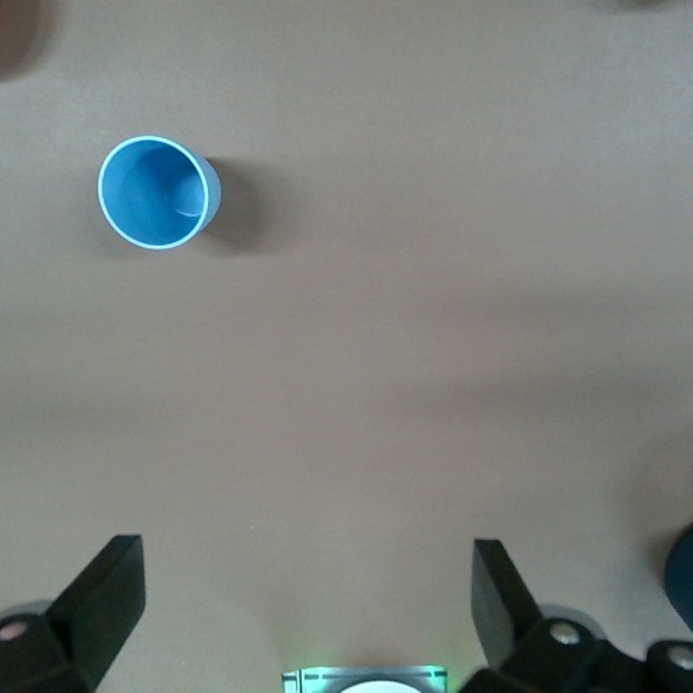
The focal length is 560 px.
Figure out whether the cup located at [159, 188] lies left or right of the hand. left
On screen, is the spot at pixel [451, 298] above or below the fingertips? above
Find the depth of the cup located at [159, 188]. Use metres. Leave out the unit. 0.487
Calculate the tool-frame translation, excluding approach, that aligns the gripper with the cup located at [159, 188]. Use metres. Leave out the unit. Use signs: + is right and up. -0.153, 0.161
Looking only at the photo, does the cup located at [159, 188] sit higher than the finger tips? yes
